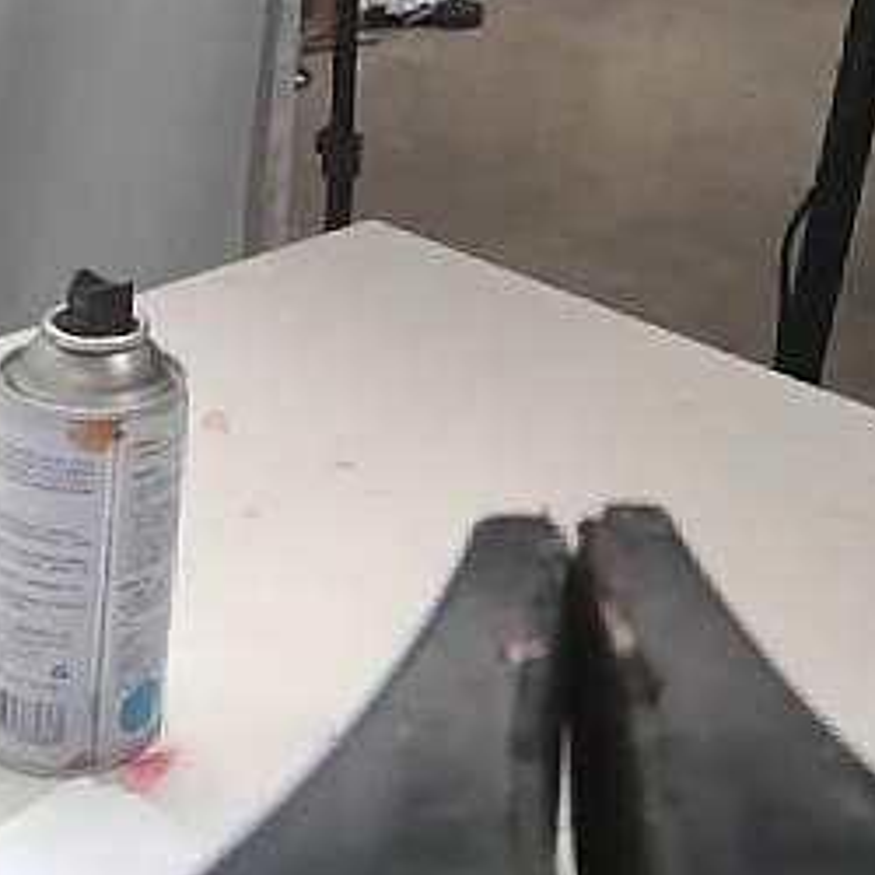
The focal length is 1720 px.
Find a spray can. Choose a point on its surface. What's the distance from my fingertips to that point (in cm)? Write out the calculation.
Where the fingertips would meet: pixel (577, 703), depth ≈ 12.0 cm
Spray can: pixel (89, 400), depth ≈ 52.6 cm
Ahead = object depth - fingertip depth = 52.6 - 12.0 = 40.6 cm
Right of the fingertips ≈ -14.3 cm
Down from the fingertips ≈ 1.6 cm
Straight-line distance = √(ahead² + right² + down²) = √(40.6² + (-14.3)² + 1.6²) = 43.1 cm
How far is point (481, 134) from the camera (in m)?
4.136
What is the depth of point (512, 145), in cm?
408.5
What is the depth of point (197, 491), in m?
0.753
